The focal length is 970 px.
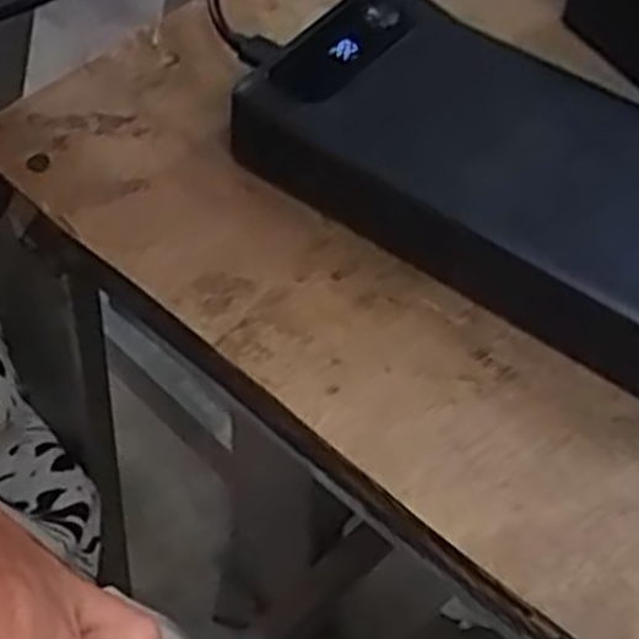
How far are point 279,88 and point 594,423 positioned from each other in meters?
0.133

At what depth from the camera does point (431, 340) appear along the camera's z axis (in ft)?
0.908

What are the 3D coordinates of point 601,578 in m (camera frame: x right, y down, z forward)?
(0.065, 0.061, 0.235)

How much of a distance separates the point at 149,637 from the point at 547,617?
94 mm

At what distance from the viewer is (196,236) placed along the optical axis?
29.4cm

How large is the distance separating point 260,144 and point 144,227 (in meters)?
0.043

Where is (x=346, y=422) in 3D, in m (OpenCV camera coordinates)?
(0.006, 0.027, 0.255)

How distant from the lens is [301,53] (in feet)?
1.051

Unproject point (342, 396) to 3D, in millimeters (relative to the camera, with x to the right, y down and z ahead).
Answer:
(6, 21, 261)

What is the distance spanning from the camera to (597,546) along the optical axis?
0.786 feet

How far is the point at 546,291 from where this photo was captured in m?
0.266

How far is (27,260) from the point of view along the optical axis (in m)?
0.323

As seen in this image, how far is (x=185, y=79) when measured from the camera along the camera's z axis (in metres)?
0.340

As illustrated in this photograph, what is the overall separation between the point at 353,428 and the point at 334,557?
2.113 ft

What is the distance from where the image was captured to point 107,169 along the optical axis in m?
0.310

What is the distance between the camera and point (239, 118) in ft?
1.001
